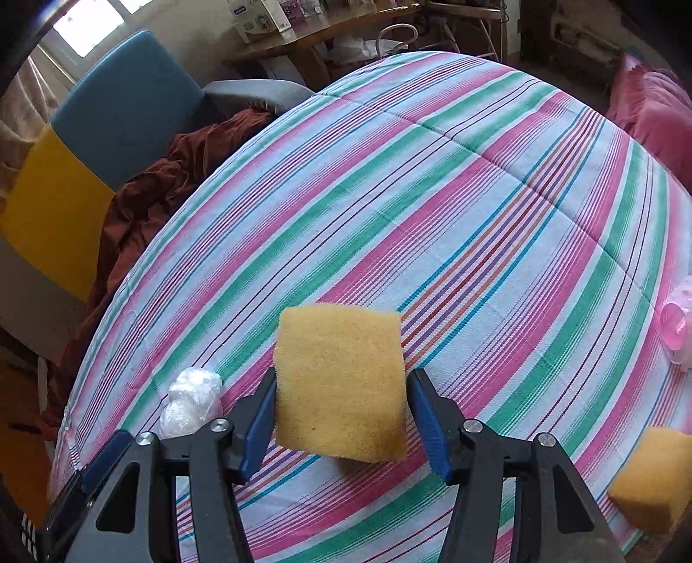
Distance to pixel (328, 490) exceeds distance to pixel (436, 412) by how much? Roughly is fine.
About 4 centimetres
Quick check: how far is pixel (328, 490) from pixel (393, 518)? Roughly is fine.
About 4 centimetres
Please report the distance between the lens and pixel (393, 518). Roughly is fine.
About 11 centimetres
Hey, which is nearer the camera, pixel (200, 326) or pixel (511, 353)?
Pixel (511, 353)
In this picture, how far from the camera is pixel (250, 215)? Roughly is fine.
About 21 centimetres
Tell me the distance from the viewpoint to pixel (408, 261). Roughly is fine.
About 16 centimetres
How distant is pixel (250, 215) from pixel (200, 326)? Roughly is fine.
About 10 centimetres
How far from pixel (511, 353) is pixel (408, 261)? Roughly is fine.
About 8 centimetres
